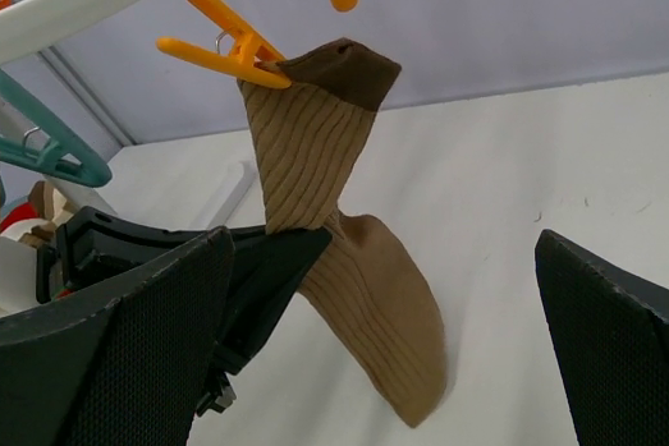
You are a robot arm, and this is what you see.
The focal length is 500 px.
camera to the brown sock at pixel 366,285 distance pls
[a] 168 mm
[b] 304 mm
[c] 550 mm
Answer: b
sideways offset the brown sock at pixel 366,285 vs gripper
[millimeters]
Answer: 13 mm to the left
